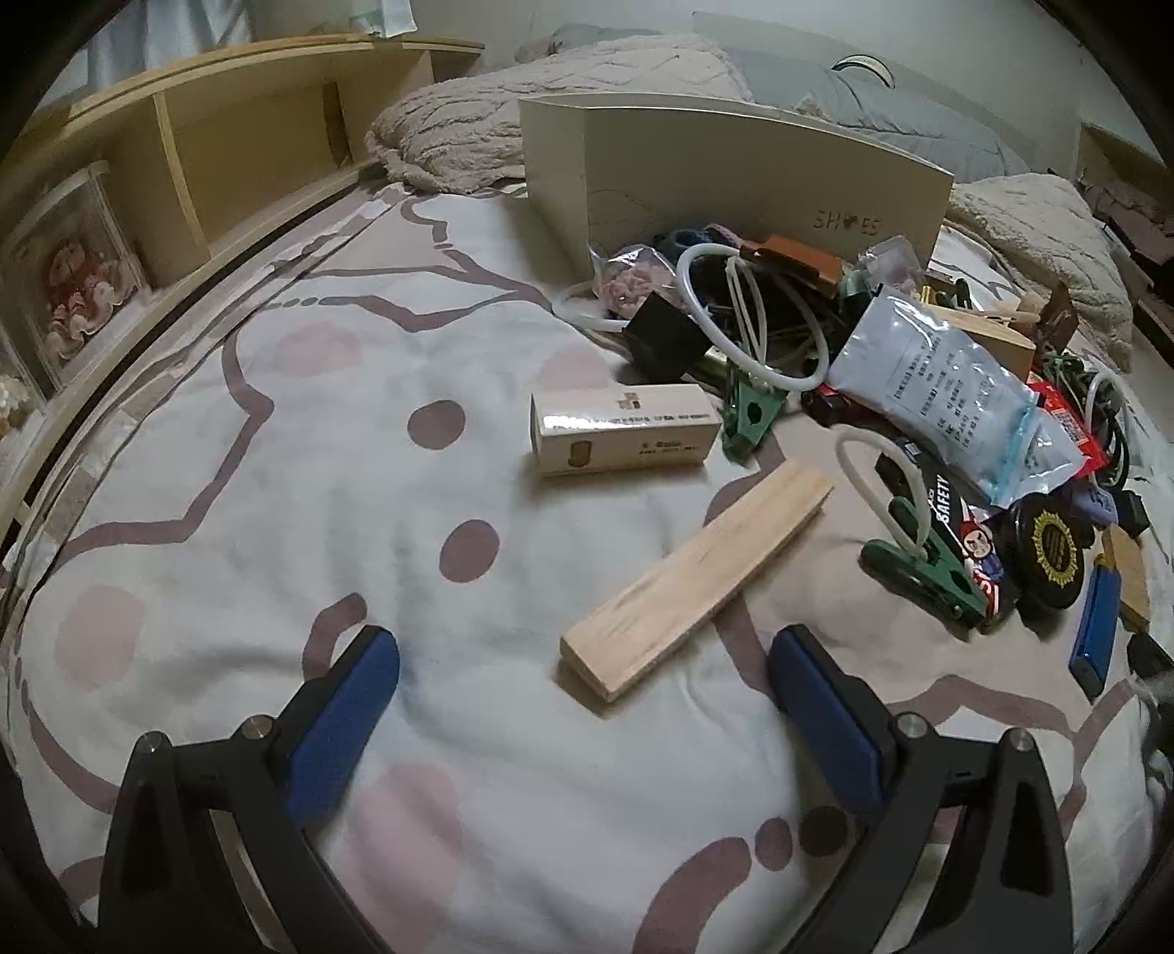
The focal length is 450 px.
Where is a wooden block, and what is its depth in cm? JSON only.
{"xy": [698, 573], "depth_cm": 10.5}
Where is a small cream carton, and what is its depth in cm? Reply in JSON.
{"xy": [624, 441], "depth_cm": 12.7}
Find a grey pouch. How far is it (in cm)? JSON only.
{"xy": [947, 390], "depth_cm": 13.9}
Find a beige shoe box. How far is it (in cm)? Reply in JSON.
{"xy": [734, 177], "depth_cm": 19.0}
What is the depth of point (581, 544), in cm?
12.2
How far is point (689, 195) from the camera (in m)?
0.198
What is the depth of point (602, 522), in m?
0.126
